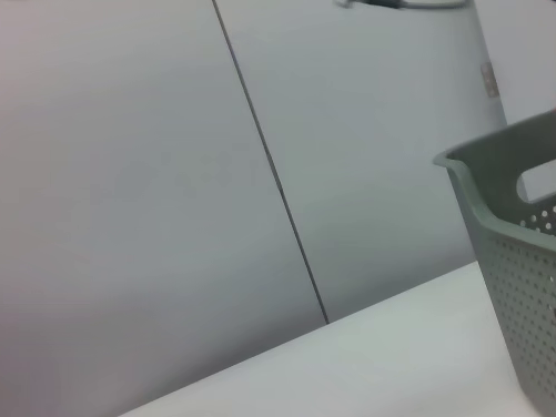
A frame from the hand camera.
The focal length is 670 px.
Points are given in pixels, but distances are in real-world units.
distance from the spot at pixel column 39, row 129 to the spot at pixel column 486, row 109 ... 524 millimeters
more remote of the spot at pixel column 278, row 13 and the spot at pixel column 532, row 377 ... The spot at pixel column 278, row 13
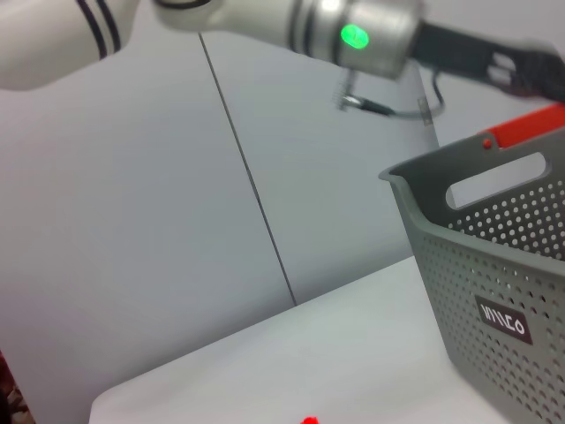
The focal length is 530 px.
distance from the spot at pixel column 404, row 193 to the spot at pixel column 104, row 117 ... 480 millimeters
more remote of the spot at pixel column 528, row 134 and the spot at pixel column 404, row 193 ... The spot at pixel column 528, row 134
